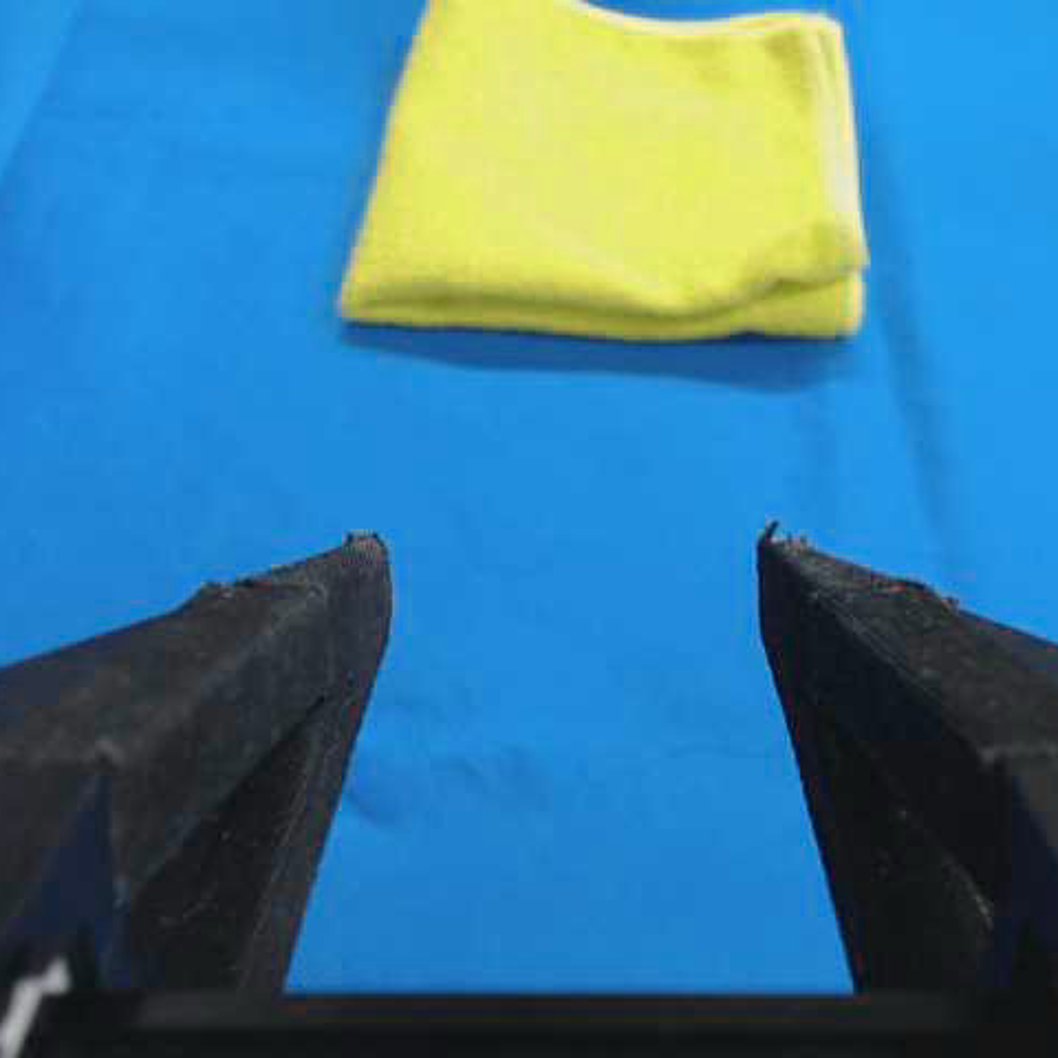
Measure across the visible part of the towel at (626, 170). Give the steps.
Real size ≈ 14.4 cm
Edge pixels: (381, 157), (858, 184)
Apparent size = √((858 - 381)² + (184 - 157)²) = 478 px
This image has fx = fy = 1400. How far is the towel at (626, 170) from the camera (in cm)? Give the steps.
Distance from the camera = focal length × real size / apparent size = 1400 × 14.4 / 478 = 42.2 cm
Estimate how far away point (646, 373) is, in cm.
39.9
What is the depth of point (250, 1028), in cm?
8.5
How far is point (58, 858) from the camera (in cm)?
8.9
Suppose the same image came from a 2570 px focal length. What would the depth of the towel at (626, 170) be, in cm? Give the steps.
Distance from the camera = focal length × real size / apparent size = 2570 × 14.4 / 478 = 77.4 cm
